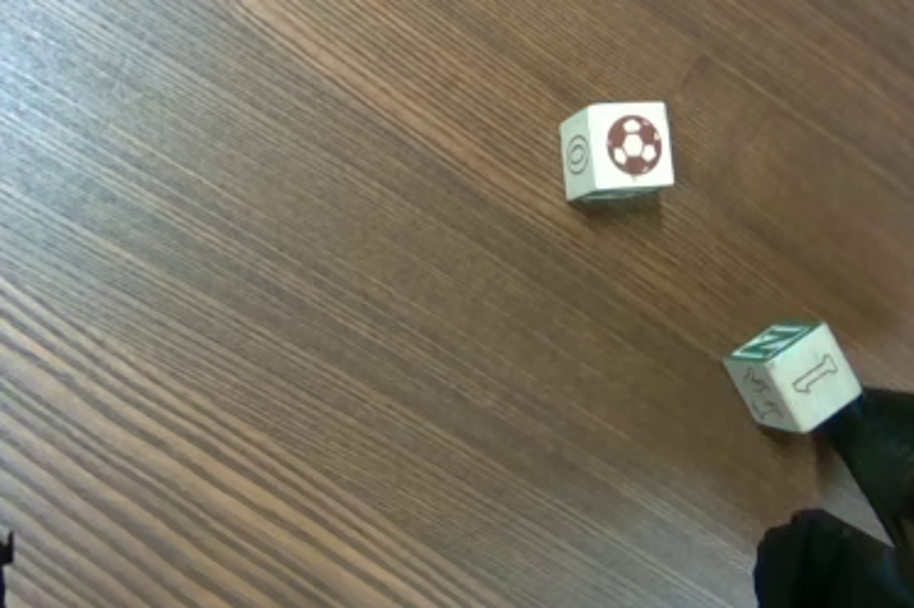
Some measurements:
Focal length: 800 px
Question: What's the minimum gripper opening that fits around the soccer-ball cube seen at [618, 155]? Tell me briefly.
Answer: Around 1.5 inches across.

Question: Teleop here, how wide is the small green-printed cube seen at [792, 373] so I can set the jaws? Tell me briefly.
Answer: 1.5 inches

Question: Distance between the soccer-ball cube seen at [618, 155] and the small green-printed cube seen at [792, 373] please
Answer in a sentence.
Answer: They're about 4.0 inches apart.

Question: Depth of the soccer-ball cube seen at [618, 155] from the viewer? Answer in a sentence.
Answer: The camera is 10.9 inches from the soccer-ball cube seen at [618, 155].

